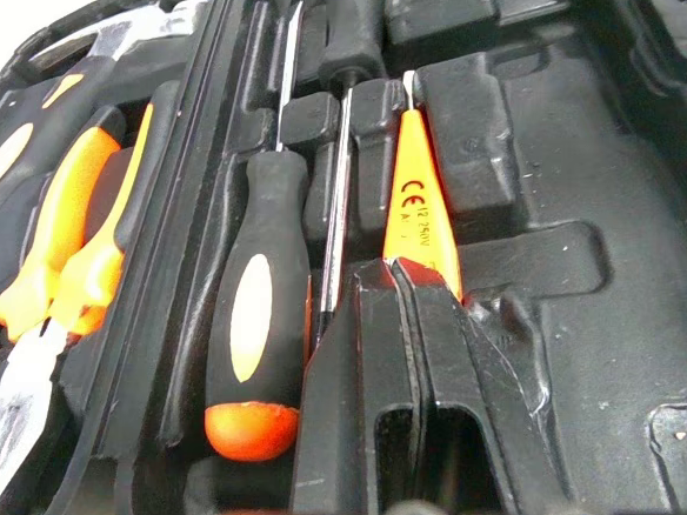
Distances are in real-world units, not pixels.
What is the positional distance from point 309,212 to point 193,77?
0.235 feet

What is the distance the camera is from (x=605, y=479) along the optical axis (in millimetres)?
82

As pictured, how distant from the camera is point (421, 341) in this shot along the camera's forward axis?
62 millimetres

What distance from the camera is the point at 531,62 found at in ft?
0.447

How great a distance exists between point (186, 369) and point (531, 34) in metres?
0.134

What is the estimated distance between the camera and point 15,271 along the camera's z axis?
147mm

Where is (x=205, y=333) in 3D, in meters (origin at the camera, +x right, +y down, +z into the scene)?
(-0.033, 0.018, 0.111)

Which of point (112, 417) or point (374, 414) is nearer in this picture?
point (374, 414)

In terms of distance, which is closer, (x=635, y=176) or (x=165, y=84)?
(x=635, y=176)

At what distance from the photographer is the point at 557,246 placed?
10.6cm

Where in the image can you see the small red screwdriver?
(419, 211)

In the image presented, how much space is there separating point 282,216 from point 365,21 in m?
0.071

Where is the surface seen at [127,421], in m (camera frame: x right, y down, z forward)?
(-0.044, 0.033, 0.095)

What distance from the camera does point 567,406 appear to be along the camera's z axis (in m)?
0.089

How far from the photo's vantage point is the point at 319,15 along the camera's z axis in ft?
0.557

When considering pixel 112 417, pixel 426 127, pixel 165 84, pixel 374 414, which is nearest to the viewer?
pixel 374 414

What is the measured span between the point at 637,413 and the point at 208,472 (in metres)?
0.087

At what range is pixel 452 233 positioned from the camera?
0.100 meters
